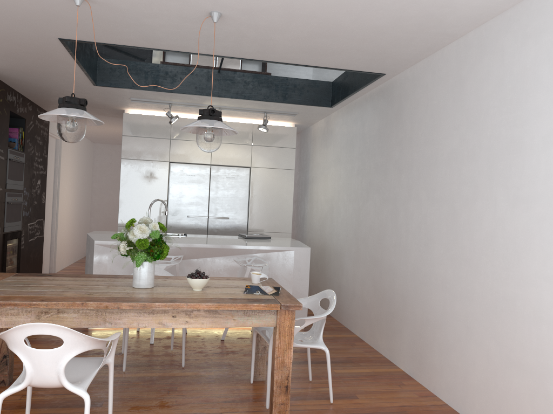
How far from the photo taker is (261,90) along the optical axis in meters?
5.55

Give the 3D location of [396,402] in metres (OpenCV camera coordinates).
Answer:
(0.81, 1.32, 3.22)

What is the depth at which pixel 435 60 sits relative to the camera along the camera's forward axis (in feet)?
11.9

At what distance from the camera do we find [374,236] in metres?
4.59

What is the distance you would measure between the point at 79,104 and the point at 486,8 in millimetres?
2488

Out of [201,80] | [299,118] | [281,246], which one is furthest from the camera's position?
[299,118]

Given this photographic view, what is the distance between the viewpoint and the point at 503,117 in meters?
2.81

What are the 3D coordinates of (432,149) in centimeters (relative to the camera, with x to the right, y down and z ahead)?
(117, -44, 359)

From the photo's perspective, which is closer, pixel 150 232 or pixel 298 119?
pixel 150 232

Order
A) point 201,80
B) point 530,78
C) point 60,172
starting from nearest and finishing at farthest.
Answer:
point 530,78
point 201,80
point 60,172

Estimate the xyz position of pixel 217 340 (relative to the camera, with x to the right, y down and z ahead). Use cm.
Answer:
(-55, 125, 447)

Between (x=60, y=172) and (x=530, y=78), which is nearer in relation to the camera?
(x=530, y=78)

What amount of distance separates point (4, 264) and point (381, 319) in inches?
168

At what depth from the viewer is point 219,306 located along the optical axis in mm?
2613

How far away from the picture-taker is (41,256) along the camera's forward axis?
7045 mm

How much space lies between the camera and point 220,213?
22.0 ft

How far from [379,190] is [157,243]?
7.68ft

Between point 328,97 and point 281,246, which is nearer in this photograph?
point 281,246

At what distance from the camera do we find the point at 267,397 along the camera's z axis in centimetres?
300

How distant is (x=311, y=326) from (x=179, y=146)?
3.07m

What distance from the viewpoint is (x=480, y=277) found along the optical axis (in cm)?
295

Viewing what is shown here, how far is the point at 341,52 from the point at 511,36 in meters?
1.29

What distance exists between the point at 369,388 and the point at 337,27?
254 cm
